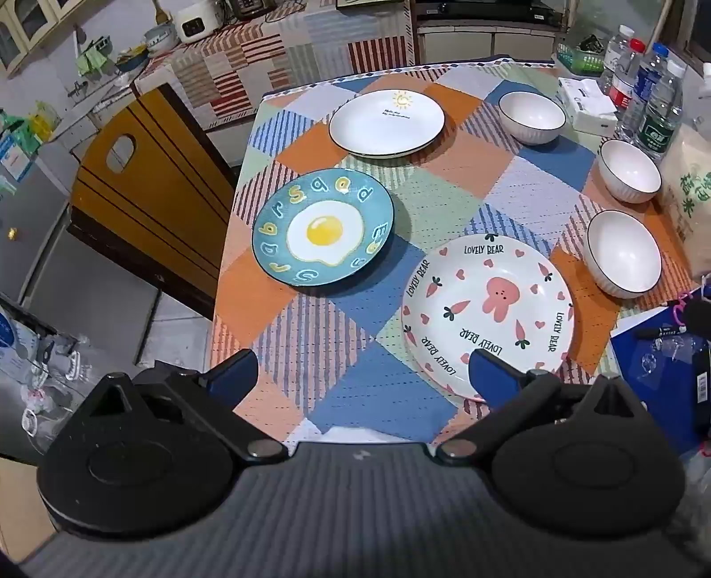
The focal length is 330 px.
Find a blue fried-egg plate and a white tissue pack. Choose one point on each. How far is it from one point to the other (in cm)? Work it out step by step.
Blue fried-egg plate: at (324, 225), depth ≈ 46.4 cm
White tissue pack: at (589, 109), depth ≈ 44.4 cm
Offset in the image plane ≈ 52.6 cm
Depth offset = 46.4 - 44.4 = 2.0 cm
Straight-line distance = √(offset in the image plane² + depth offset²) = √(52.6² + 2.0²) = 52.6 cm
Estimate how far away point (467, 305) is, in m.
0.37
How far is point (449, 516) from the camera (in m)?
0.04
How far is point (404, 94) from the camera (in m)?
0.56
